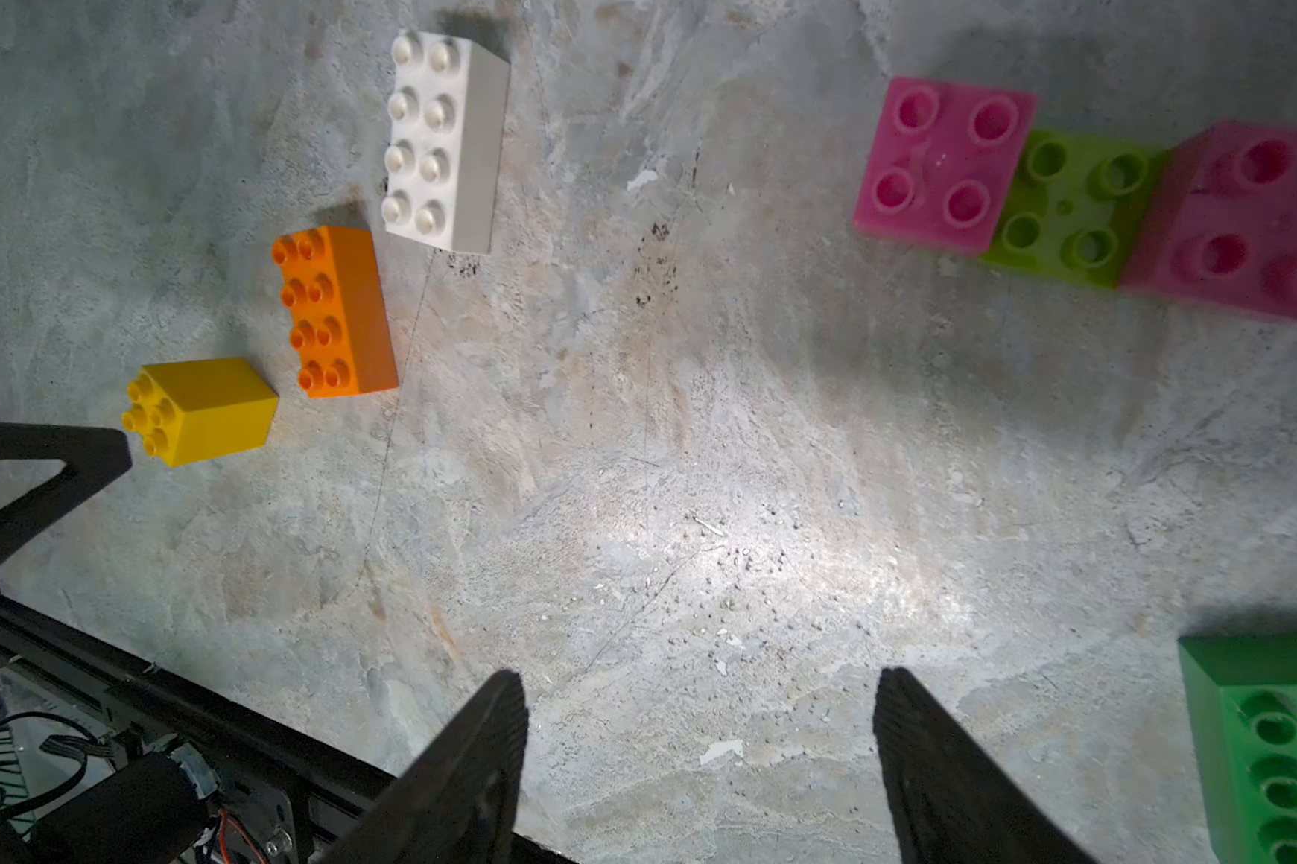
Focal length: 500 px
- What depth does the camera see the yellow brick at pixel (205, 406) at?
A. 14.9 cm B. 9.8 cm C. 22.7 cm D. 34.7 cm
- C
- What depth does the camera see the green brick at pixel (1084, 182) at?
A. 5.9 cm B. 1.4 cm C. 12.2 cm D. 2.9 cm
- C
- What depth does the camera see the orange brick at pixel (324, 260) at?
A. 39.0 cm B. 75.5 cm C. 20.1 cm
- C
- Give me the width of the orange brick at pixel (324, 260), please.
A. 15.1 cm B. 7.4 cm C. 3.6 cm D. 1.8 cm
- C
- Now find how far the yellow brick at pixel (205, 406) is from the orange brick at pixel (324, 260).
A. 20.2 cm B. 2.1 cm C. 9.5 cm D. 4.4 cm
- C
